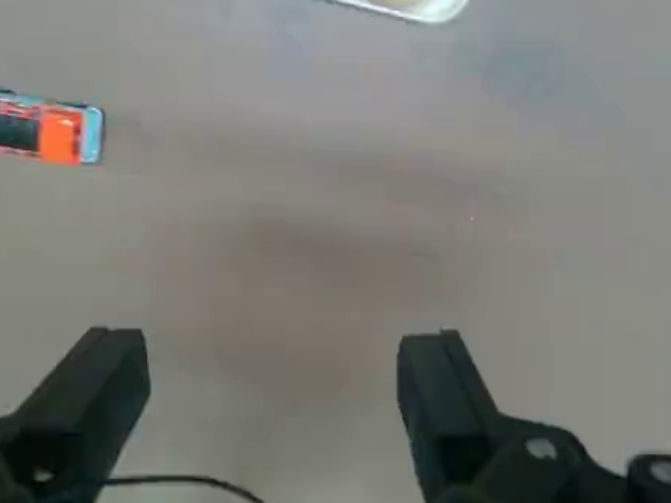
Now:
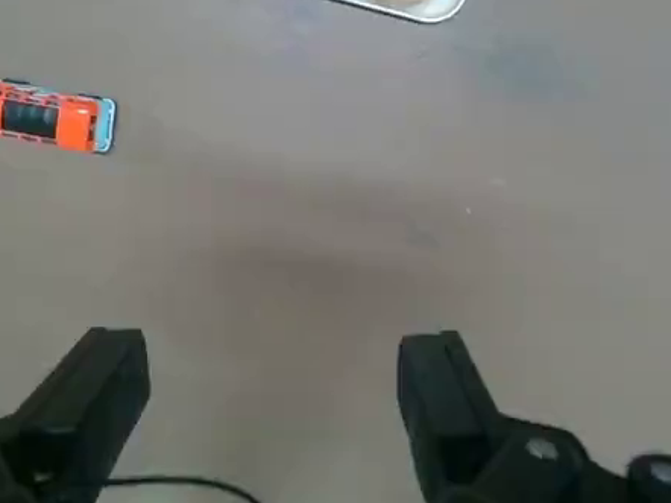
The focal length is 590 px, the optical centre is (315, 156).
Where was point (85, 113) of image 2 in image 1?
[70, 124]
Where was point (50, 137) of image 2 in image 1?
[34, 150]
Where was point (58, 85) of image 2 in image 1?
[42, 94]
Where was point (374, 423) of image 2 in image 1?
[376, 435]
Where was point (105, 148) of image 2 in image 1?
[93, 158]
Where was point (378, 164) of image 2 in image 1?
[378, 172]
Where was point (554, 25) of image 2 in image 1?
[562, 23]
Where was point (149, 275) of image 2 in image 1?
[142, 289]
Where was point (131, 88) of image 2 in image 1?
[118, 96]
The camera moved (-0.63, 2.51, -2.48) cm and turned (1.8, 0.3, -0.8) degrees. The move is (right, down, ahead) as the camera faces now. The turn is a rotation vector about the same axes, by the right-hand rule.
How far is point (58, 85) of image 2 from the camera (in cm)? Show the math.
In image 1: (42, 94)
Lens distortion: small
Corrected for the turn = (42, 94) rotated by (-1.8, -0.3, 0.8) degrees = (40, 109)
Shift in y = 109 - 85 = 24 px
Pixels from centre = 109 - 156 = -47 px
Depth = (focal length × move down - pixels from centre × move ahead) / shift = (590 × 2.51 - (-47) × (-2.48)) / 24 = (1480.9 - 116.56) / 24 = 1364.34 / 24 = 56.8 cm
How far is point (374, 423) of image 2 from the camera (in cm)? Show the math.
In image 1: (376, 435)
Lens distortion: small
Corrected for the turn = (376, 435) rotated by (-1.8, -0.3, 0.8) degrees = (370, 459)
Shift in y = 459 - 423 = 36 px
Pixels from centre = 459 - 156 = 303 px
Depth = (focal length × move down - pixels from centre × move ahead) / shift = (590 × 2.51 - 303 × (-2.48)) / 36 = (1480.9 - (-751.44)) / 36 = 2232.34 / 36 = 62.0 cm
